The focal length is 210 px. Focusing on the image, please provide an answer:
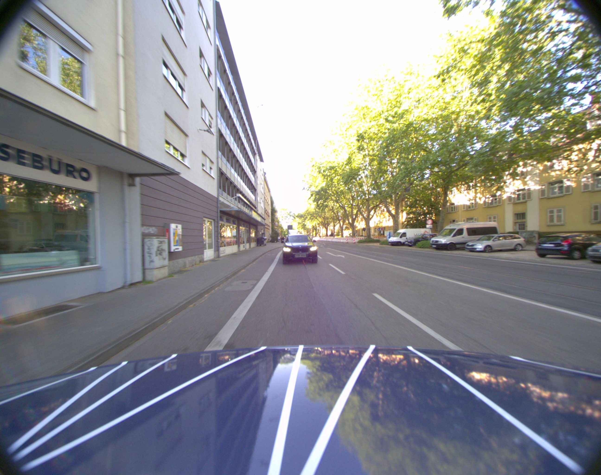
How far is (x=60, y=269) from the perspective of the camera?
4595 millimetres

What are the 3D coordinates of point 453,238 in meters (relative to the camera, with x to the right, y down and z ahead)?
(14.01, -0.16, 19.44)

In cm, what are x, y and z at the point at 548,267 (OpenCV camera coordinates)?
(1058, 119, 906)

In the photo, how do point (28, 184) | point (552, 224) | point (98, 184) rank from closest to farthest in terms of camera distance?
point (28, 184), point (98, 184), point (552, 224)

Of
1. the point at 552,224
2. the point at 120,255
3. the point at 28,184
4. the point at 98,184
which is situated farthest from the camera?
the point at 552,224

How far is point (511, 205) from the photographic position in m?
26.6

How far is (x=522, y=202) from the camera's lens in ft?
83.3

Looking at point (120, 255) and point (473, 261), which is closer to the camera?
point (120, 255)

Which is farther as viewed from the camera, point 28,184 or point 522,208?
point 522,208

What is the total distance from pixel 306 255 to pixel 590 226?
92.9 ft

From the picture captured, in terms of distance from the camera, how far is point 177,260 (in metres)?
8.59

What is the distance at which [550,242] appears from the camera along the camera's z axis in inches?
482

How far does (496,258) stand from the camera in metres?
13.2

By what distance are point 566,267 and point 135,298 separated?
52.6 feet

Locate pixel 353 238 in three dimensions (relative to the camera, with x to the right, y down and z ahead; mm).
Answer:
(11498, -362, 46707)

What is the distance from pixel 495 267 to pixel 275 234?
4612 cm

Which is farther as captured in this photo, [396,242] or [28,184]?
[396,242]

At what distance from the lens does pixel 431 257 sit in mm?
13748

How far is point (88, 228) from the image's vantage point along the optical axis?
5181 millimetres

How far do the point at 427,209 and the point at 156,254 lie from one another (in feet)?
142

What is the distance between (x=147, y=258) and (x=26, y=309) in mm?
2602

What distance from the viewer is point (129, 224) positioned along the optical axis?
233 inches

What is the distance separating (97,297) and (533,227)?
37071mm
